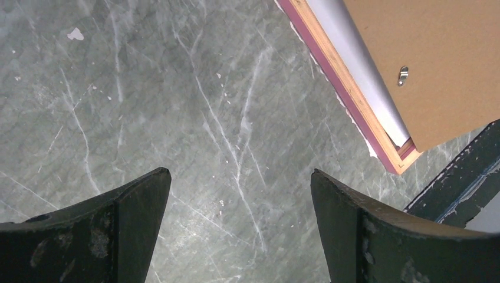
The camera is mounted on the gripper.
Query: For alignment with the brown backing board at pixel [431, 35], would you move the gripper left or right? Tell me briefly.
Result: Right, as far as I can tell.
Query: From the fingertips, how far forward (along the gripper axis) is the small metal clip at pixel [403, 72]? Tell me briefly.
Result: About 0.162m.
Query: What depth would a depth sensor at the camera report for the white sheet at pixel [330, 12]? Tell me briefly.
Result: Its depth is about 0.291m.
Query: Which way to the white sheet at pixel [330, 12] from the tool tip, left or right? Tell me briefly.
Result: Looks like right.
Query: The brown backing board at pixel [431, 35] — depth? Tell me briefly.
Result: Roughly 0.257m.
